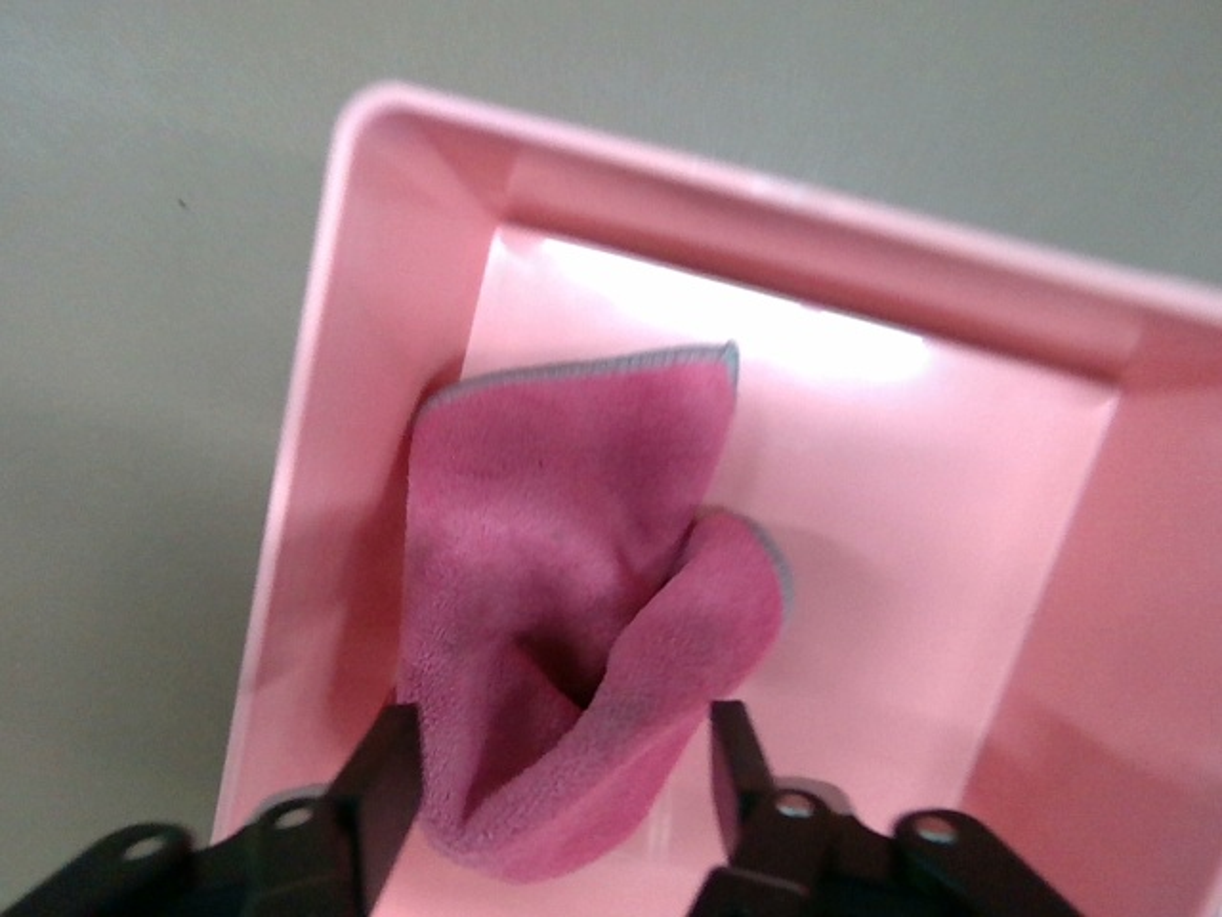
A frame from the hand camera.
### The magenta fabric width, in centimeters?
~12.5 centimeters.

